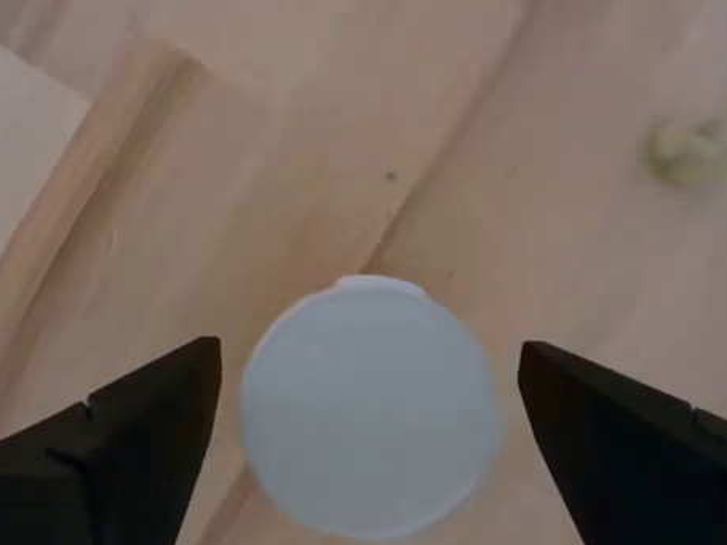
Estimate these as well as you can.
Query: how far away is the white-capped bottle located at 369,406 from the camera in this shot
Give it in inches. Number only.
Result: 4
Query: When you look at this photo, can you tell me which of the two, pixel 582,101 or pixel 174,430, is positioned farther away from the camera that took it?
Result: pixel 582,101
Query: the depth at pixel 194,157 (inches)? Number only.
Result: 6
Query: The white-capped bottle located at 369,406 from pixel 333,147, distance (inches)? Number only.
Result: 4
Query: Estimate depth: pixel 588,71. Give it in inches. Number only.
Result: 7
